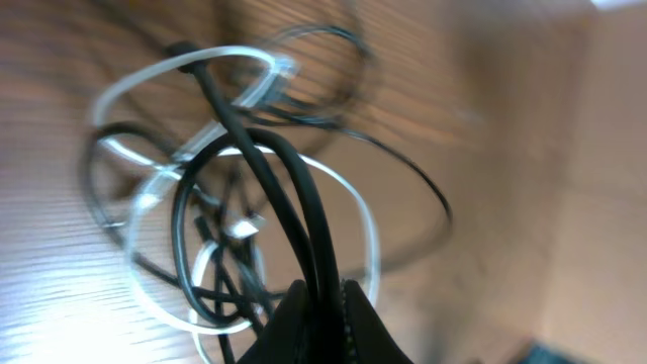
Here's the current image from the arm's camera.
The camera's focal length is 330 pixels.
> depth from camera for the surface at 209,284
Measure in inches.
roughly 9.4 inches
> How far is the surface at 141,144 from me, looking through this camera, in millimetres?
roughly 197 millimetres
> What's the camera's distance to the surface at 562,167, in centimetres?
roughly 63.2 centimetres
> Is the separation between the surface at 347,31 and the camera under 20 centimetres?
no
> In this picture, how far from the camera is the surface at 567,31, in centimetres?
roughly 54.2 centimetres
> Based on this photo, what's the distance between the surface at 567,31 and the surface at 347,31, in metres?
roughly 0.487 metres
